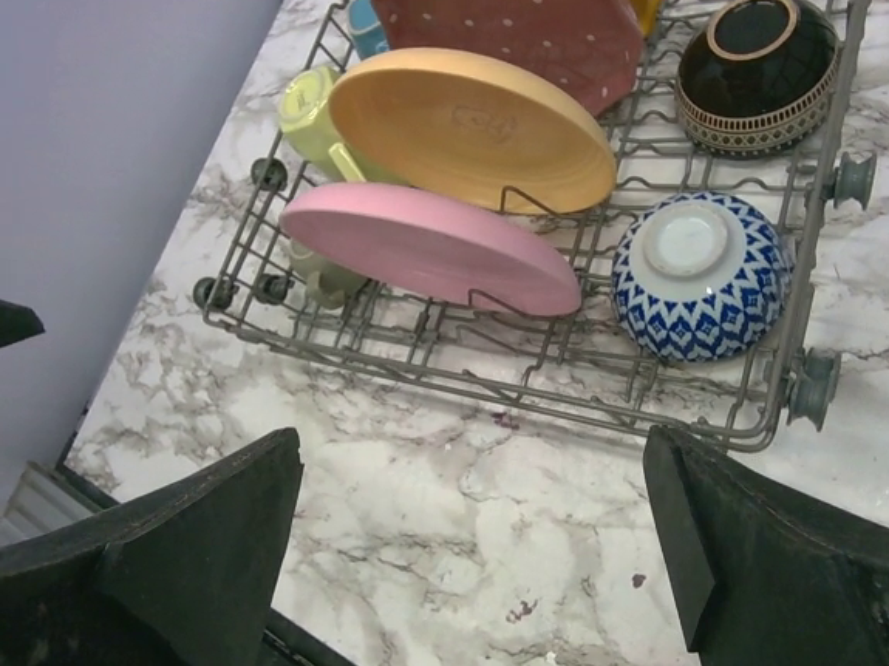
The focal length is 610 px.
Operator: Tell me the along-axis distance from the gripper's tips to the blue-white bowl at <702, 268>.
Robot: Approx. 187 millimeters.
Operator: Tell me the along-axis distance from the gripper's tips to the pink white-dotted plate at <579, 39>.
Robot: Approx. 371 millimeters.
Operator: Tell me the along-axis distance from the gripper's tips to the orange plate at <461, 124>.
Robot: Approx. 323 millimeters.
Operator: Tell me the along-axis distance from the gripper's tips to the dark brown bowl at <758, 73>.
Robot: Approx. 304 millimeters.
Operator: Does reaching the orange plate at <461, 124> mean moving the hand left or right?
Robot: Left.
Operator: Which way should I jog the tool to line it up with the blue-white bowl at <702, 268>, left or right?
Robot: Right.
